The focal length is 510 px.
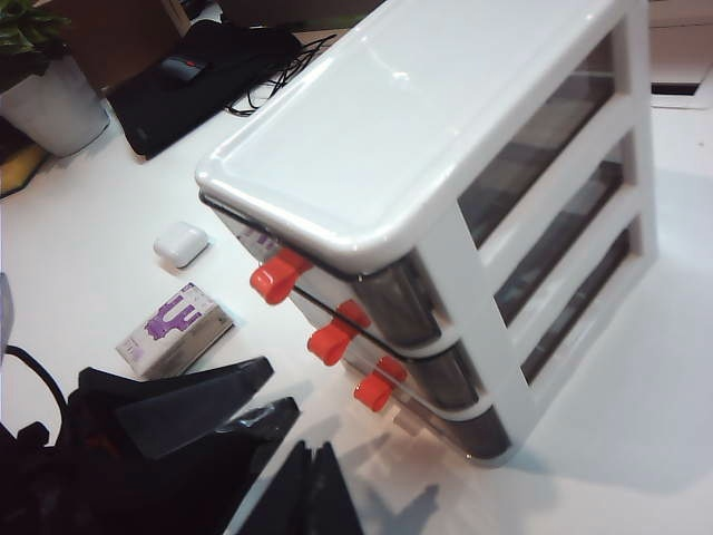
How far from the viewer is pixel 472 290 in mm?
170

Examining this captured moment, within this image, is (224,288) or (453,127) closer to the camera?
(453,127)

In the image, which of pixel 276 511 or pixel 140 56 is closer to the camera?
pixel 276 511

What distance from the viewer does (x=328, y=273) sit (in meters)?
0.168

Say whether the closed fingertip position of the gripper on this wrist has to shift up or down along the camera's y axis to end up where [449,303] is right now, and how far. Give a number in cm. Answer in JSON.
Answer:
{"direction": "up", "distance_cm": 2.5}

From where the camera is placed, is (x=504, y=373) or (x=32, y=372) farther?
(x=32, y=372)

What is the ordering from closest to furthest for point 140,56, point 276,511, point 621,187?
point 276,511 < point 621,187 < point 140,56

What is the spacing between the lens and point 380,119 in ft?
0.621

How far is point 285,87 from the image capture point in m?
0.242

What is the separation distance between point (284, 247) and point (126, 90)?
2.807 ft

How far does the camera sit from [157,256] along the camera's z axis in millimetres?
507

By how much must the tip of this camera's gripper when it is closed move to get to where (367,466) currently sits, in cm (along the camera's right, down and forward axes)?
(1.1, 6.8, 17.1)

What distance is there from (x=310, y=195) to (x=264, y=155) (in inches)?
1.78

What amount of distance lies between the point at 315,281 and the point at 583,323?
0.143m

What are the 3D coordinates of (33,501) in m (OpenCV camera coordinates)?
(-0.109, 0.078, 0.167)

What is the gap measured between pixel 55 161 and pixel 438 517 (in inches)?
35.28

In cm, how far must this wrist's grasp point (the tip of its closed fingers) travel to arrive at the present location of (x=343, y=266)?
6.8

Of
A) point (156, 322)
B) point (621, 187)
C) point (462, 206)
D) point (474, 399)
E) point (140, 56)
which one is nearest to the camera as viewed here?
point (462, 206)

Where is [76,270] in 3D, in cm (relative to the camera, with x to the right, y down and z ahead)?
(-31.4, 0.5, 55.9)

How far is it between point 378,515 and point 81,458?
0.135m

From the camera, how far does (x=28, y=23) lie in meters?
0.719

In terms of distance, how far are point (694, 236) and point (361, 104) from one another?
204mm

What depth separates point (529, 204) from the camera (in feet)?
0.610

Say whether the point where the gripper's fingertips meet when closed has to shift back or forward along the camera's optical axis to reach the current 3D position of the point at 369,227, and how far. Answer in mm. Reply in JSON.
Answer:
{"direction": "forward", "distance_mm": 53}

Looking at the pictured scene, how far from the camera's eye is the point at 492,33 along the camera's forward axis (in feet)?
0.645

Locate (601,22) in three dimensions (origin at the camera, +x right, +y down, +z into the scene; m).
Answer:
(0.081, -0.083, 0.173)

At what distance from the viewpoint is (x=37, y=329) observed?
50.8 centimetres
